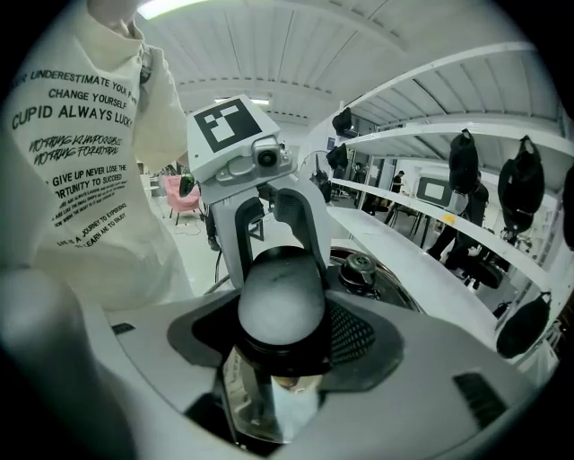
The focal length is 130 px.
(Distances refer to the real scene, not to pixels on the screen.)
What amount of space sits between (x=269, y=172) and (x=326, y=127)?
5.152m

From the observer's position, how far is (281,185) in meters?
0.137

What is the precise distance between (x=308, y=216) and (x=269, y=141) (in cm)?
8.1

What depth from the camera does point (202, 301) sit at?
6.1 centimetres

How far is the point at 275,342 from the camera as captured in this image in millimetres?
54

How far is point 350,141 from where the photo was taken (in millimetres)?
1143

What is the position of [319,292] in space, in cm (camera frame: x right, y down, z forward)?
(2.3, 4.3, 8.1)

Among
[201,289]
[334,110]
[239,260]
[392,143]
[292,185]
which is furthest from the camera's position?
[334,110]

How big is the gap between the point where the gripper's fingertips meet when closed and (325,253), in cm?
5.5

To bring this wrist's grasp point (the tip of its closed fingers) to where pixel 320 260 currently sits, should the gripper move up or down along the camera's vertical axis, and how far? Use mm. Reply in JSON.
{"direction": "up", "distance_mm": 22}

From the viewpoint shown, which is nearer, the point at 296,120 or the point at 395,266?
the point at 395,266

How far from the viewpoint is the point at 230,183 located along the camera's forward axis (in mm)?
129

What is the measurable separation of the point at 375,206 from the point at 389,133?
1756 mm

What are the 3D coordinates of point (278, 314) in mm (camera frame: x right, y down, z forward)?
(-3, 48, 66)

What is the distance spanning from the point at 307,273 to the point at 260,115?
154mm

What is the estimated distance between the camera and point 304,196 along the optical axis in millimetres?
134

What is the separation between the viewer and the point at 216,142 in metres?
0.105

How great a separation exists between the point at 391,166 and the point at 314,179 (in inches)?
194.79

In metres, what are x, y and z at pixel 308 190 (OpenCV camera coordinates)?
(0.025, -0.037, 0.138)

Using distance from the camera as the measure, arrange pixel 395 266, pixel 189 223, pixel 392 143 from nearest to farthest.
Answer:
pixel 395 266 < pixel 392 143 < pixel 189 223

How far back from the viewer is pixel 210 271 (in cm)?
134.6

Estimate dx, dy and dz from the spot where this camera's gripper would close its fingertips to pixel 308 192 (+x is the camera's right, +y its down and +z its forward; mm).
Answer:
(33, -87, 30)

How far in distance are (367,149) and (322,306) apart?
5.667 feet

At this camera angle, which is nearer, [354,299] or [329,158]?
[354,299]

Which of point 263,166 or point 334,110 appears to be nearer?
point 263,166

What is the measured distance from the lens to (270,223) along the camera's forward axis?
8.913 ft

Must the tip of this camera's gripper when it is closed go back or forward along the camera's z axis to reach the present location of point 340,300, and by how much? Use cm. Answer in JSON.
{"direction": "back", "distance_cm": 4.1}
